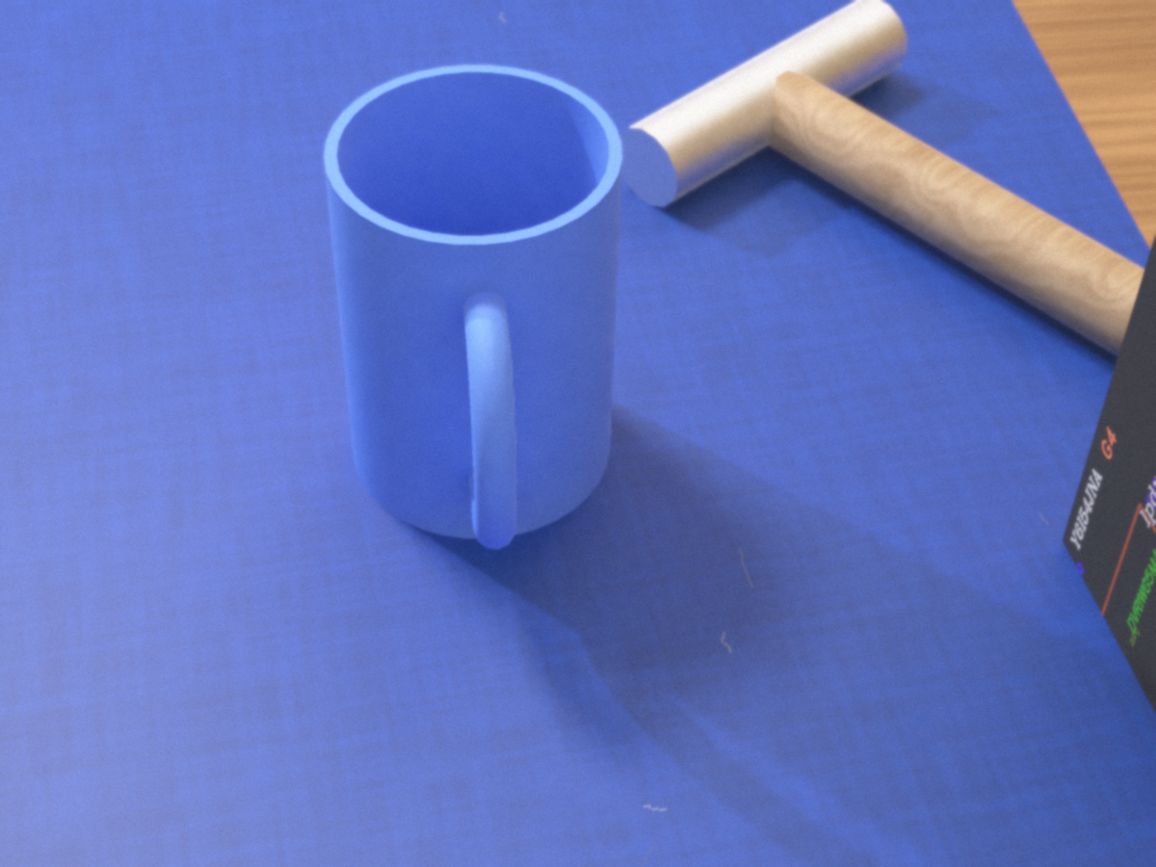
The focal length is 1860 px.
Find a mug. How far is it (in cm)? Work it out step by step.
Location: (477, 295)
Endpoints: (338, 307), (615, 307)
Apparent size = 615 - 338 = 277 px
Physical size ≈ 6.8 cm
Distance from the camera = focal length * physical size / apparent size = 1860 * 6.8 / 277 = 45.7 cm
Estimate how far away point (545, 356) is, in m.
0.445
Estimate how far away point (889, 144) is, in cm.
56.7
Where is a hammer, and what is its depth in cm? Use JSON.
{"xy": [878, 168], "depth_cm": 56.6}
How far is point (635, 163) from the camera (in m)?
0.580
